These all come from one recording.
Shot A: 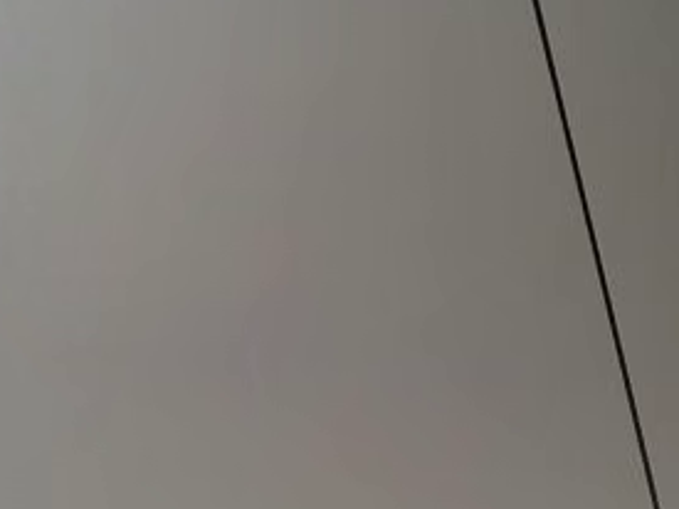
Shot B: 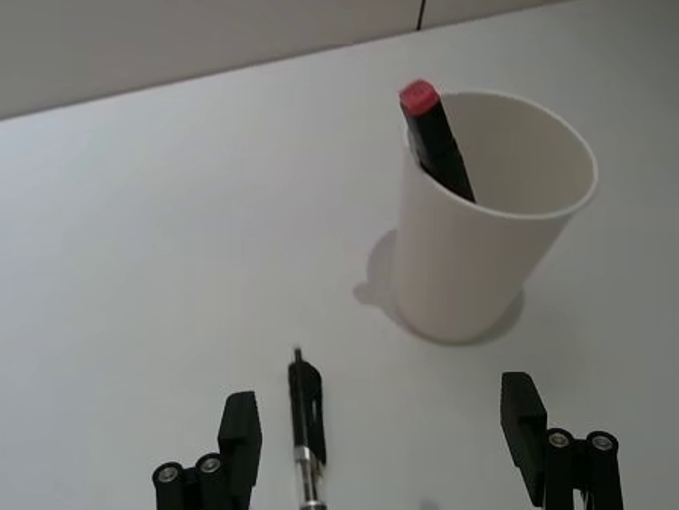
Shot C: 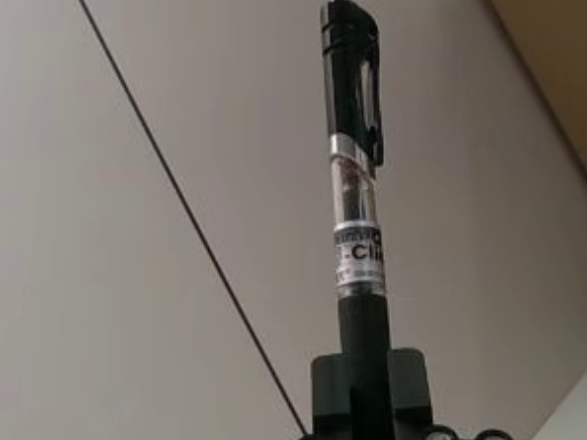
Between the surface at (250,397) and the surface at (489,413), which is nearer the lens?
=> The surface at (250,397).
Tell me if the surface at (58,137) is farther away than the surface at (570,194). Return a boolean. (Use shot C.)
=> False
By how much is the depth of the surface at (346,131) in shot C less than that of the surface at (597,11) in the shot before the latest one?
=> 41.5 centimetres.
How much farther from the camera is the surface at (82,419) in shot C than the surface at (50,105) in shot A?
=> 10.0 centimetres.
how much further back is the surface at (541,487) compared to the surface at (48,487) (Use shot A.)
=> 11.7 centimetres.
